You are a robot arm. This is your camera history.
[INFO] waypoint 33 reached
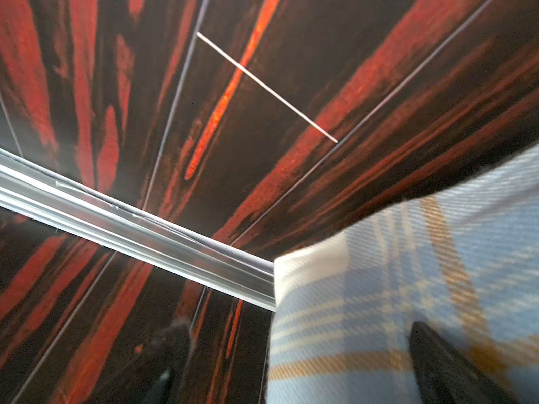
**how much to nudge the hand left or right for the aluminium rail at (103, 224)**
20.6 cm to the left.

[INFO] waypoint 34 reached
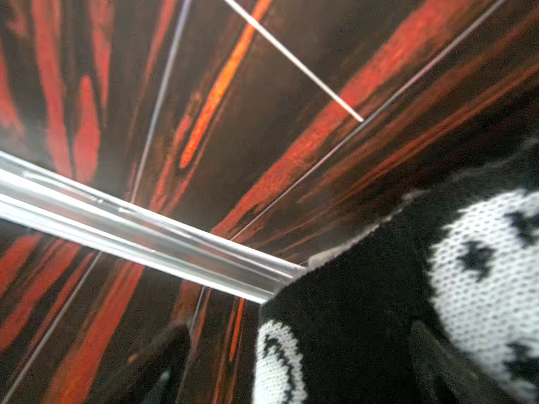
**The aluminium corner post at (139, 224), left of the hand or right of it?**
Left.

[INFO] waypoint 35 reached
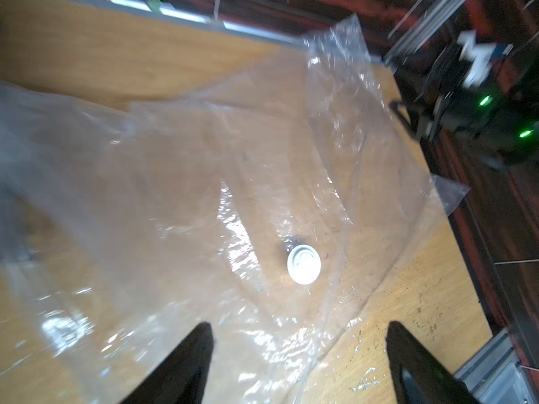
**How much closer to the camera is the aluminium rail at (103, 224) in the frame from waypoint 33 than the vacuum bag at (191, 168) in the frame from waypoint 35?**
8.8 cm.

